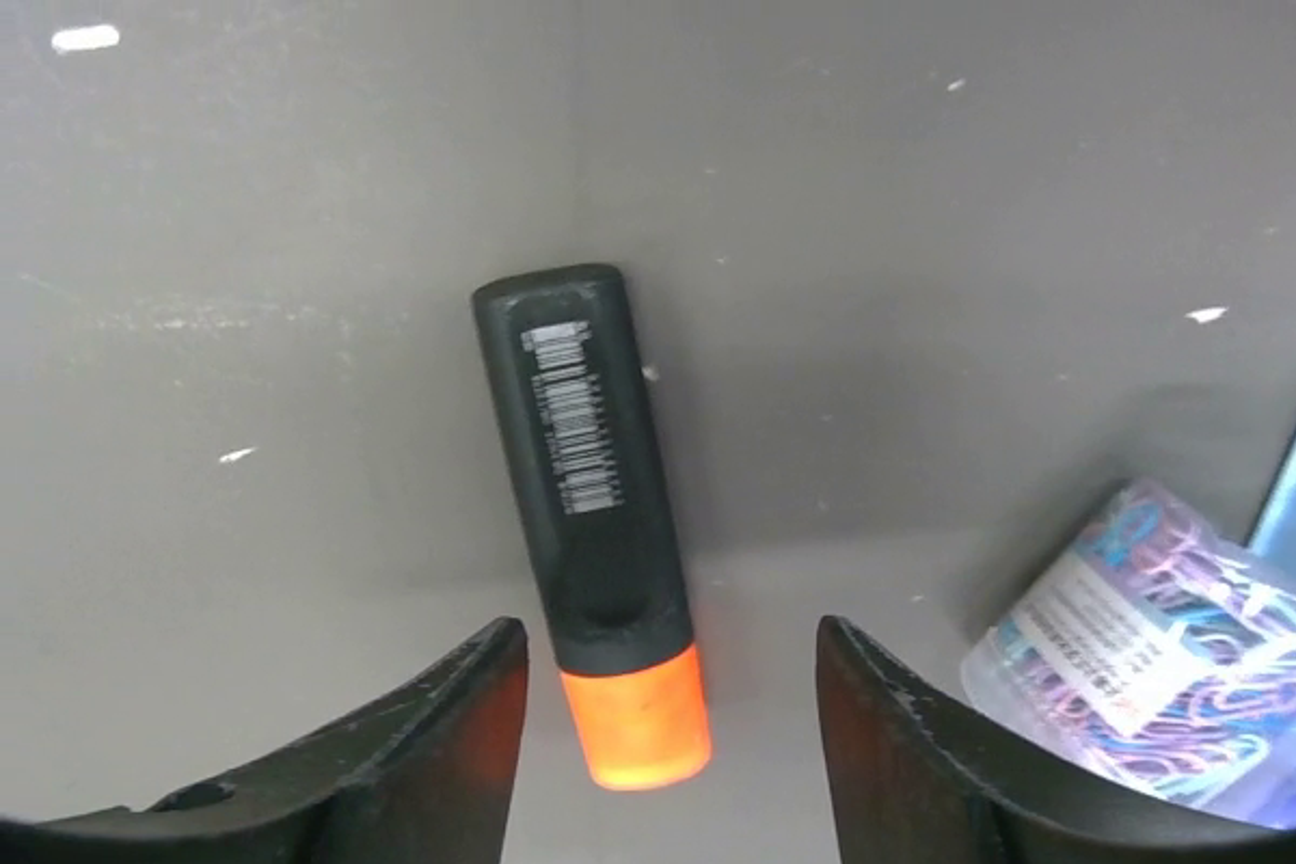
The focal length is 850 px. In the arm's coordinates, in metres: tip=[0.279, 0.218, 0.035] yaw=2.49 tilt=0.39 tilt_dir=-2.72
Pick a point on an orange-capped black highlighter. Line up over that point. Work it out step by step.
Orange-capped black highlighter: pixel (588, 541)
Going straight down, the gripper lands at: (661, 610)
Offset right in the image ≈ -0.013 m
Offset up in the image ≈ 0.015 m
Image right, in the arm's axes = (cos(yaw), sin(yaw)) = (cos(2.49), sin(2.49)) = (-0.795, 0.606)
Image up, in the arm's axes = (-sin(yaw), cos(yaw)) = (-0.606, -0.795)
Move = offset right × image right + offset up × image up = -0.013 × (-0.795, 0.606) + 0.015 × (-0.606, -0.795) = (0.001, -0.020) m
Goal = tip + move = (0.279, 0.218) + (0.001, -0.020) = (0.280, 0.198) m
Distance to move = √(0.001² + (-0.020)²) = 0.02002 m
Lined up to begin with (within 0.02 m)? 0.02002 ≥ 0.02, so no
